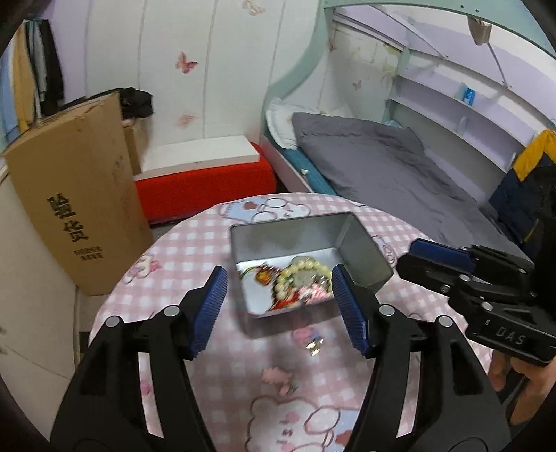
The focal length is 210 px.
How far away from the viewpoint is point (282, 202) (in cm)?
33.5

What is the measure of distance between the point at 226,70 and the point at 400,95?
1421mm

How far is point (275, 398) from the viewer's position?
137 mm

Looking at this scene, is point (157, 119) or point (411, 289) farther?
point (157, 119)

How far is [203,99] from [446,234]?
1.382 m

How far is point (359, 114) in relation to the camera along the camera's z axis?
5.011 feet

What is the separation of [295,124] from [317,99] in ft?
1.259

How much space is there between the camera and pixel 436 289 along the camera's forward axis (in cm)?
9.8

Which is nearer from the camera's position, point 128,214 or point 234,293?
point 234,293

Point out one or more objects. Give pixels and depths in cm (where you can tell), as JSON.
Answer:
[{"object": "silver-and-pink earring", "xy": [312, 342], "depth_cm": 18.3}, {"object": "tall cardboard box", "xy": [73, 194]}, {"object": "red bench", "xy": [205, 184], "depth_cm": 103.9}, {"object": "silver metal tin", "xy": [361, 250], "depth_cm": 22.9}, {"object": "table", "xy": [194, 240], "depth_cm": 25.9}]

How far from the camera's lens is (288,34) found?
94.8 cm

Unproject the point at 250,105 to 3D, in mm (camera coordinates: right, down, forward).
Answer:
(-179, -667, 1208)

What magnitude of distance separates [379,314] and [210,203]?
3.729 ft

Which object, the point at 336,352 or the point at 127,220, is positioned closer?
the point at 336,352

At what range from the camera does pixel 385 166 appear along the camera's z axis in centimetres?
97.5

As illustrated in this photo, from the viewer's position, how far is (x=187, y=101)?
1026 mm

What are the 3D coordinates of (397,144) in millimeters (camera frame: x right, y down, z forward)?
(774, -457, 1218)

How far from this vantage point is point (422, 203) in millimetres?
786
